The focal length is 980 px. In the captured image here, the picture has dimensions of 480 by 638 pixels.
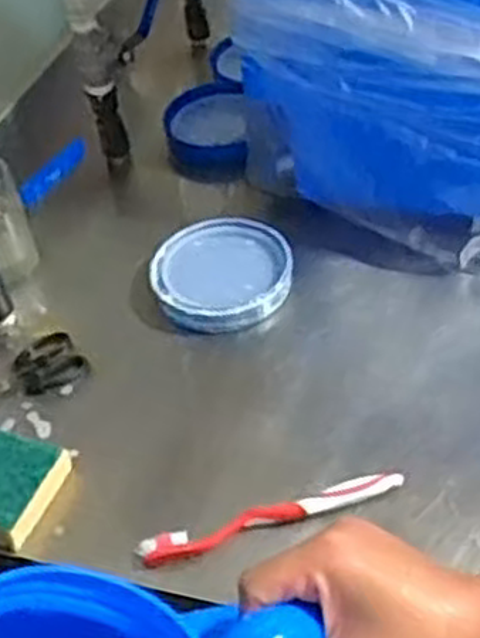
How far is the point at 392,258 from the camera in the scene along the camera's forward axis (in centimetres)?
88.6

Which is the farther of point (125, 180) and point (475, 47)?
point (125, 180)

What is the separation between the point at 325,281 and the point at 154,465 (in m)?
0.218

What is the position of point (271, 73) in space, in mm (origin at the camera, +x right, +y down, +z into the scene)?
(27, -211, 826)

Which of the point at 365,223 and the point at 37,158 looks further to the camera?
the point at 37,158

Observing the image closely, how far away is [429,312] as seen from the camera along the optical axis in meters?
0.853

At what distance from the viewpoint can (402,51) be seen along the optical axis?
760 mm

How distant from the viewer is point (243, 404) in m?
0.809

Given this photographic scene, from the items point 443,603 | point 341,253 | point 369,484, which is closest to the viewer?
point 443,603

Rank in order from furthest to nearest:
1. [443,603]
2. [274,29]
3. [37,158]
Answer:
[37,158] → [274,29] → [443,603]

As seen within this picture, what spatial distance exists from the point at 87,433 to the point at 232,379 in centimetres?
12.3

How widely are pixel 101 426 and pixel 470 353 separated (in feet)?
1.011

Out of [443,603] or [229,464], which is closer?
[443,603]

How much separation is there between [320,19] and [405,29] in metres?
0.069

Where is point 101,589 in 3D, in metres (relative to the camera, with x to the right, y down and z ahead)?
(-0.059, 0.115, 0.443)

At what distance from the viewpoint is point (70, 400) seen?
82.1cm

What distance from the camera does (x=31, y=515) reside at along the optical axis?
28.35 inches

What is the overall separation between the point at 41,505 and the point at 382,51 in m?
0.429

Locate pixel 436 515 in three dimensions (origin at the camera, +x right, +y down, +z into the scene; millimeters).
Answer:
(138, 137, 696)

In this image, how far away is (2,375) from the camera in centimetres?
83.7

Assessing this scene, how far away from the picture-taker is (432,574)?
46.2cm

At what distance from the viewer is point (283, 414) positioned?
791 mm

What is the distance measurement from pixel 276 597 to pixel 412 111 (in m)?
0.453
